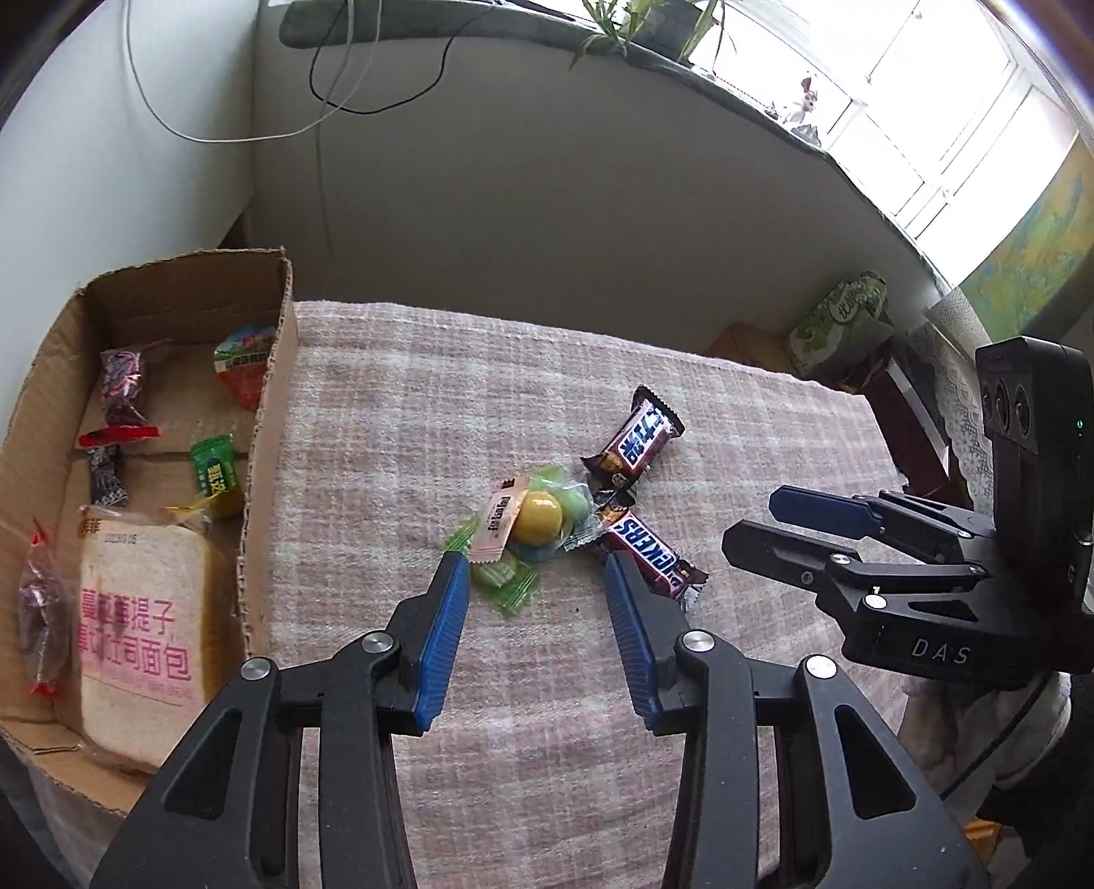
object width the yellow ball candy = 2.2cm
distance the green packet at [507, 581] to the cardboard box at [195, 297] = 24.1cm
